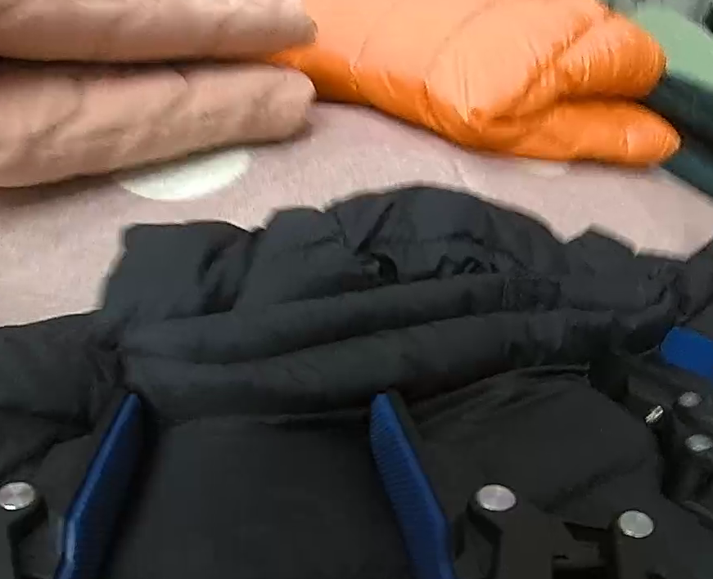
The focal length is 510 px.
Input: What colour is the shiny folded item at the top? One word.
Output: Orange
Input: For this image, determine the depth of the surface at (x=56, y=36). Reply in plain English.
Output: Close to 13.8 centimeters.
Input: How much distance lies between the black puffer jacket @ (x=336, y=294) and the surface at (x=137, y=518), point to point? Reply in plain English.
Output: Roughly 7.5 centimeters.
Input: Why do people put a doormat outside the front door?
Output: So that people can wipe dirt off their shoes before coming inside.
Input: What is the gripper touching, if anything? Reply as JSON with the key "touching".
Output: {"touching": "black puffer jacket"}
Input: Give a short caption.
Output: Robot grippers handling a puffy jacket
